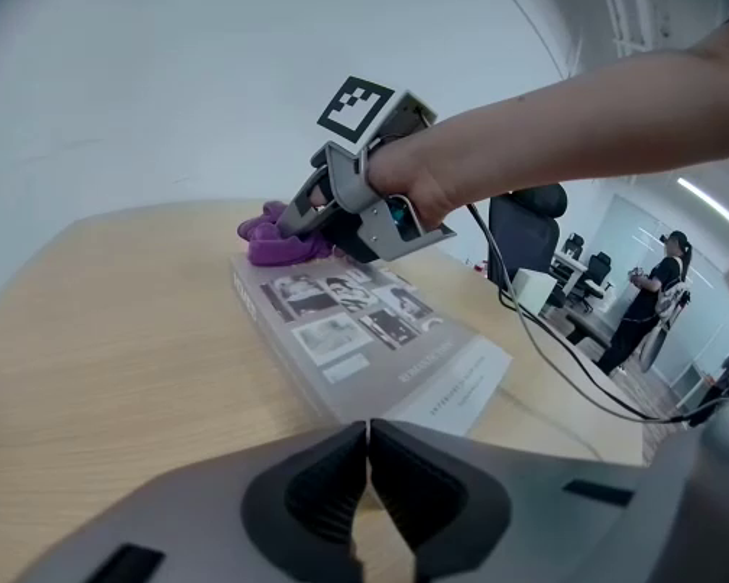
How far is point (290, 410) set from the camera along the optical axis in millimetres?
136

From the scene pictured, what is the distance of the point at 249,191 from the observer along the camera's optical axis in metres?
0.651

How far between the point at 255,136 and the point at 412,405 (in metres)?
0.805

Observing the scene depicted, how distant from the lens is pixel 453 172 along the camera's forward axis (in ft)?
0.484

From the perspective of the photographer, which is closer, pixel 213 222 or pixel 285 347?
pixel 285 347

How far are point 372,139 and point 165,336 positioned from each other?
24.7cm

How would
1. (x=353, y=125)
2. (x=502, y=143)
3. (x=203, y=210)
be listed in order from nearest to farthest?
(x=502, y=143), (x=353, y=125), (x=203, y=210)

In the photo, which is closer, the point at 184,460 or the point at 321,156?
the point at 184,460

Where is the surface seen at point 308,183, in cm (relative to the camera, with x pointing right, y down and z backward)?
(-5.2, -10.2, -19.3)

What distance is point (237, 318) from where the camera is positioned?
20.0cm

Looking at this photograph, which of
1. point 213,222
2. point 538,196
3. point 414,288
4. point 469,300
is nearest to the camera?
point 414,288

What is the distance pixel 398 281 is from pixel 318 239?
106 millimetres

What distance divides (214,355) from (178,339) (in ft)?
0.145

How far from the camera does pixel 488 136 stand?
12.1 centimetres

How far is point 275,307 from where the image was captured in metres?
0.173

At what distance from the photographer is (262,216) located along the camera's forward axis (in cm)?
25.2

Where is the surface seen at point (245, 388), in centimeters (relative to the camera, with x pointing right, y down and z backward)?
(-8.9, 7.1, -14.1)

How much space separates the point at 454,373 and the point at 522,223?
0.865 meters

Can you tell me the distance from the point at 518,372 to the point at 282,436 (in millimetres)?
263

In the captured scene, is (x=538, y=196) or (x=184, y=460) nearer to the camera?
(x=184, y=460)

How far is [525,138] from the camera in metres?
0.108

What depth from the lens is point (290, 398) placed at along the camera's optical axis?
0.144 metres

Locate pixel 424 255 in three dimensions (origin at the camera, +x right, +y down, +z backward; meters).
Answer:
(0.141, -0.087, -0.505)
